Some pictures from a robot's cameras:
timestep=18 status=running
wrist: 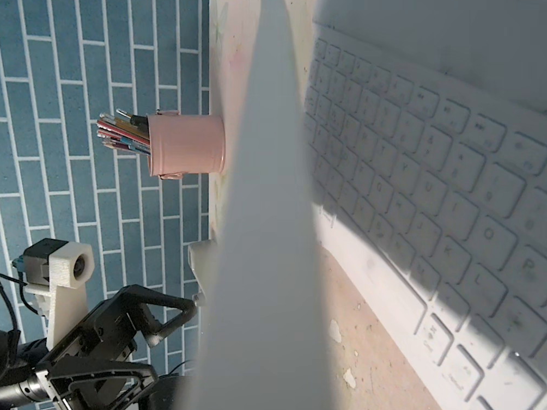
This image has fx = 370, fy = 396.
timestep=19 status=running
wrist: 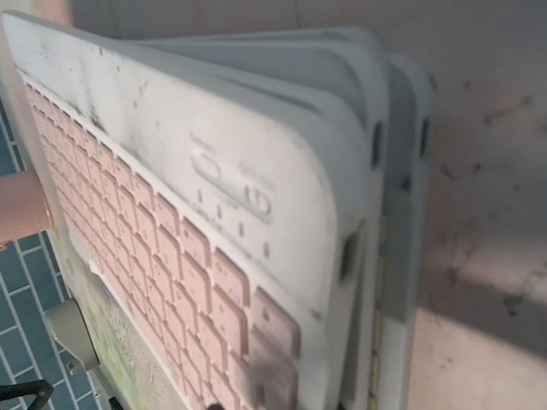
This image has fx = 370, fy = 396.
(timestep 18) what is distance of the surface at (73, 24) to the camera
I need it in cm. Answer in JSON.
{"value_cm": 60.1}

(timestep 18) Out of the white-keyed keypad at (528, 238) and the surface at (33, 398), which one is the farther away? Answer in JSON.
{"value": "surface at (33, 398)"}

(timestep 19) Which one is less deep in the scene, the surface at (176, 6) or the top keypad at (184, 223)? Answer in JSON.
{"value": "top keypad at (184, 223)"}

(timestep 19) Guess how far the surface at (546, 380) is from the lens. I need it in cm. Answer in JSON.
{"value_cm": 8.4}

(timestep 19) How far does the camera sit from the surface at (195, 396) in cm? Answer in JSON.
{"value_cm": 13.7}

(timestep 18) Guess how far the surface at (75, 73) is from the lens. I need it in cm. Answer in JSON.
{"value_cm": 62.3}

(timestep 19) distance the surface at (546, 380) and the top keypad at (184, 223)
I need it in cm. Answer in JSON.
{"value_cm": 9.3}

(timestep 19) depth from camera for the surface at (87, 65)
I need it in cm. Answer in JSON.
{"value_cm": 13.0}

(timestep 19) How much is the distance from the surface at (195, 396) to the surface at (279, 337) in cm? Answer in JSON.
{"value_cm": 7.9}

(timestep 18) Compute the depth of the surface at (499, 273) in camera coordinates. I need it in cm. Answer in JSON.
{"value_cm": 13.6}

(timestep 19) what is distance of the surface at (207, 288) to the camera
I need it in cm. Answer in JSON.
{"value_cm": 10.2}

